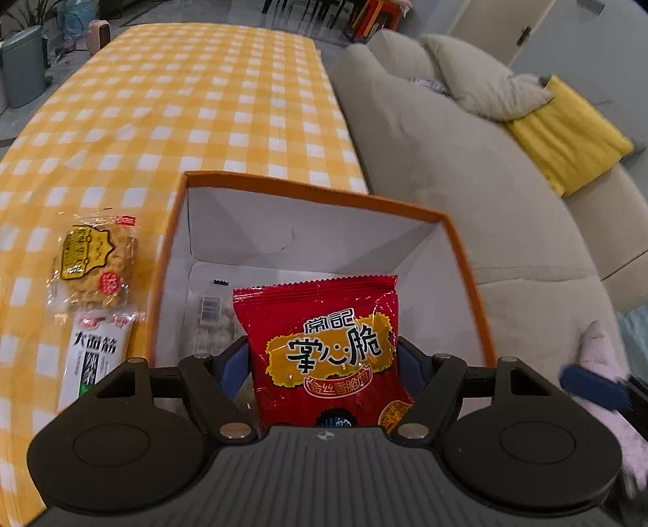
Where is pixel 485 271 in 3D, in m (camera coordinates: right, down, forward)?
(0.261, 0.001, 0.443)

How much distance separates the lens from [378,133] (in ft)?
2.246

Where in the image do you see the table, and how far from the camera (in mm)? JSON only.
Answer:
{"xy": [182, 101], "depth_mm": 384}

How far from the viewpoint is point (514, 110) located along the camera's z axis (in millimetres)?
769

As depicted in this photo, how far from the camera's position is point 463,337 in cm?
21.0

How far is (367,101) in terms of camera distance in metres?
0.745

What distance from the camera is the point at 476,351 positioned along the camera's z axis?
0.639 feet

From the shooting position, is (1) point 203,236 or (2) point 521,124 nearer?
(1) point 203,236

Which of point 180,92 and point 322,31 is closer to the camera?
point 180,92

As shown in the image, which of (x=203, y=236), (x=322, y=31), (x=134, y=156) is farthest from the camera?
(x=322, y=31)

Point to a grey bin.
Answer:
(22, 65)

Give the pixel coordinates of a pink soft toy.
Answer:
[606,364]

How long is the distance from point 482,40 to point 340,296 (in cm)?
287.3

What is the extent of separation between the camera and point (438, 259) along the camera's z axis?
0.808 ft

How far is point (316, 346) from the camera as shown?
0.424ft

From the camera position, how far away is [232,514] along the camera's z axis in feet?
0.121

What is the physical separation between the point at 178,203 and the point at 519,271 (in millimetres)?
523

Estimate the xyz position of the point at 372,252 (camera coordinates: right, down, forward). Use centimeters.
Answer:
(4.5, -1.8, 28.3)

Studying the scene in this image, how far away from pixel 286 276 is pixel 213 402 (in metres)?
0.222

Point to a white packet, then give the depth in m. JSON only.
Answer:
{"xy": [91, 356], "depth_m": 0.182}

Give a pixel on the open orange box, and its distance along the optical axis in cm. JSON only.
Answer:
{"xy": [312, 188], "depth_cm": 20.4}

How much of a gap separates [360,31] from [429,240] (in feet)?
8.859

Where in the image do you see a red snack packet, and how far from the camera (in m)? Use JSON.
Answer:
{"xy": [324, 348], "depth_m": 0.129}
